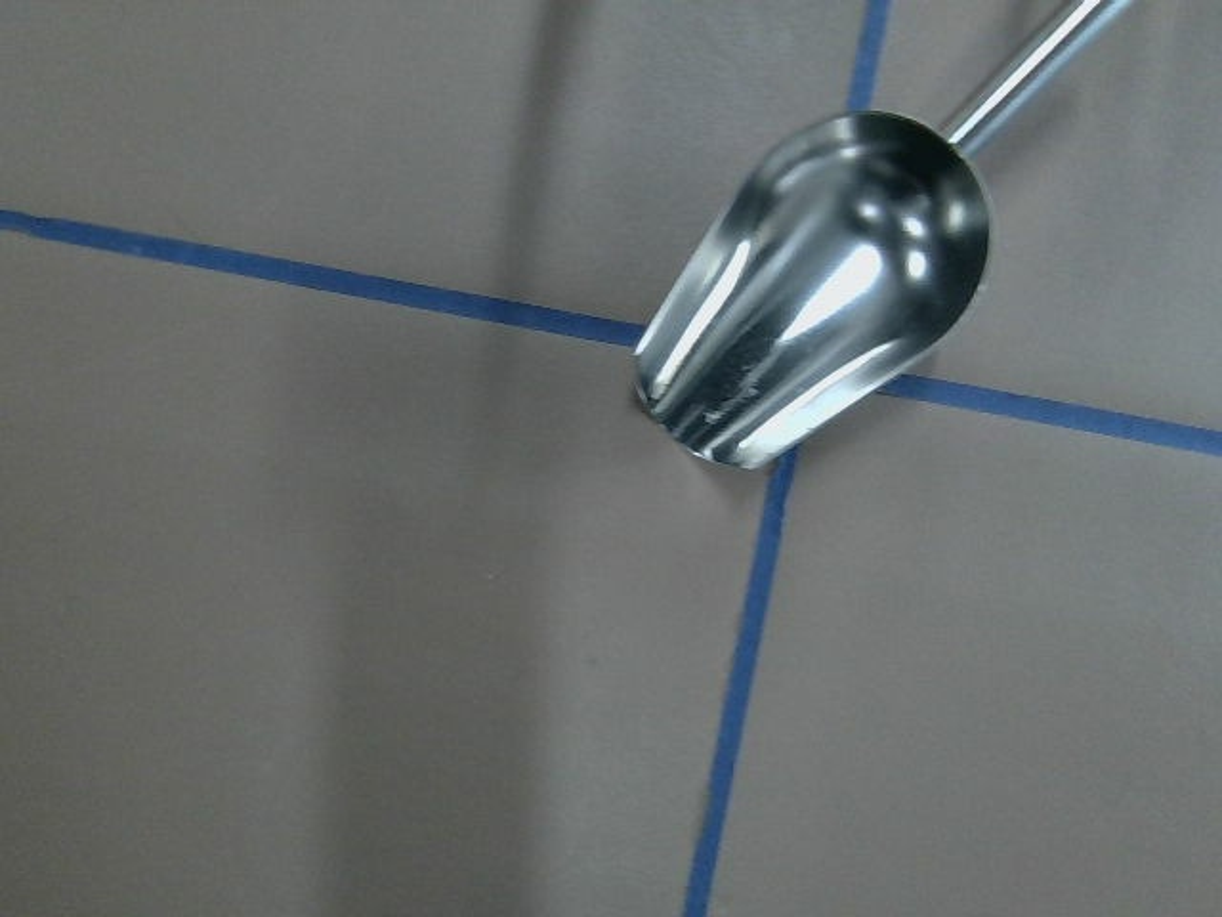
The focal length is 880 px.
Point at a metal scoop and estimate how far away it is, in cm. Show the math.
Position in the image: (821, 289)
Edges: (796, 134), (978, 283)
Size in pixels = sqrt((978 - 796)^2 + (283 - 134)^2) = 235 px
True size: about 8.8 cm
Distance = focal length * true size / size in pixels = 880 * 8.8 / 235 = 33.0 cm
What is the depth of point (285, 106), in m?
0.374
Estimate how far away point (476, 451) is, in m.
0.372
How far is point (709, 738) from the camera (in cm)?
37.0
